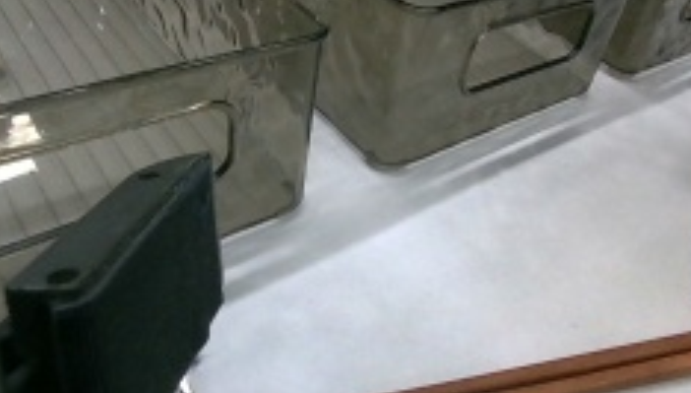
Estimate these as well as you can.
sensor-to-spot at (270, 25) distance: 22.9cm
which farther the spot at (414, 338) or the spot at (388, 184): The spot at (388, 184)
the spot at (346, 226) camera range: 24.5cm
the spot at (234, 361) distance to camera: 19.9cm
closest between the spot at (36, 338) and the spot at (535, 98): The spot at (36, 338)
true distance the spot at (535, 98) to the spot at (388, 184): 9.4cm
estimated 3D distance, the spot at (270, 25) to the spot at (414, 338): 11.9cm
